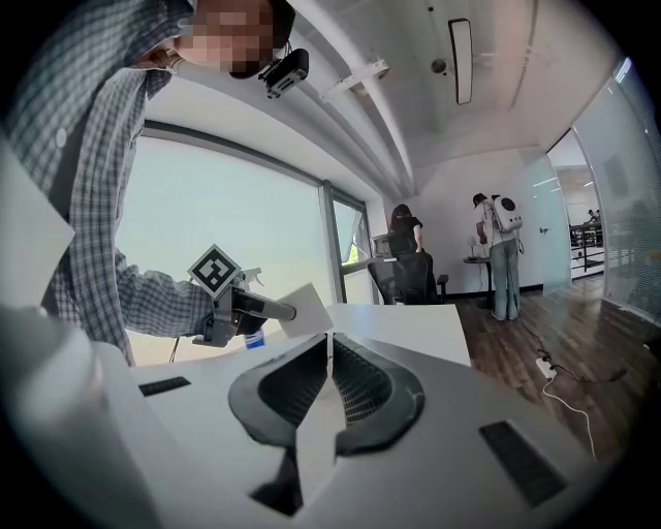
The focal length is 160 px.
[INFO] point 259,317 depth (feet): 1
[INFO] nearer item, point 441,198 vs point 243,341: point 243,341
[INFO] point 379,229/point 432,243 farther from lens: point 432,243
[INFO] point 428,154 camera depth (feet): 8
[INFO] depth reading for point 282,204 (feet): 4
